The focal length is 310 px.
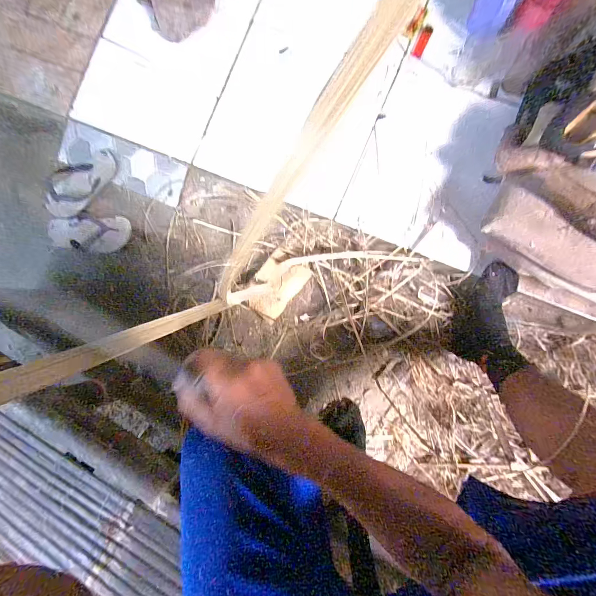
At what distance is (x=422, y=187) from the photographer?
0.712 meters

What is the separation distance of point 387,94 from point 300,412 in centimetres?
80.9

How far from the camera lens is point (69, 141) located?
86.0cm

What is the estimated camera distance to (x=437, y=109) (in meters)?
0.718

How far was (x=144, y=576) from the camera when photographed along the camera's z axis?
468 mm

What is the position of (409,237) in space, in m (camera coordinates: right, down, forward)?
(0.263, -0.142, 0.726)

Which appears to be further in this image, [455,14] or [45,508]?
[455,14]

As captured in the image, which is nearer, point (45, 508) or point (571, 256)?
point (45, 508)

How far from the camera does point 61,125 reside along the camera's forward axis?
86.4 cm

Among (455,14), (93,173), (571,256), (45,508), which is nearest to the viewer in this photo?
(45,508)

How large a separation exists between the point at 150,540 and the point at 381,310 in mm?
617

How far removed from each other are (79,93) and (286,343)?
888 mm

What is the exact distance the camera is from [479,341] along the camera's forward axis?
27.24 inches

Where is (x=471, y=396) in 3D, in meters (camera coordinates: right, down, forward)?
(0.401, 0.226, 0.713)

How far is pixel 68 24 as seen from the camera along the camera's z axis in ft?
2.824

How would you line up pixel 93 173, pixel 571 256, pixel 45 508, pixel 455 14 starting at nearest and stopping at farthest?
pixel 45 508 < pixel 571 256 < pixel 455 14 < pixel 93 173

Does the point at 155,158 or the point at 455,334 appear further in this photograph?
the point at 155,158

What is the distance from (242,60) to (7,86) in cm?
70.6

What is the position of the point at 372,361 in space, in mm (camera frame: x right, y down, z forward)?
(187, 159, 773)

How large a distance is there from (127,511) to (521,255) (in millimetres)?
817

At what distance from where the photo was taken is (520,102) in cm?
68.5

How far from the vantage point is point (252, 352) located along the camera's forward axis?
820 mm

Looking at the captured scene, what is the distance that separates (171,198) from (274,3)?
1.808 ft
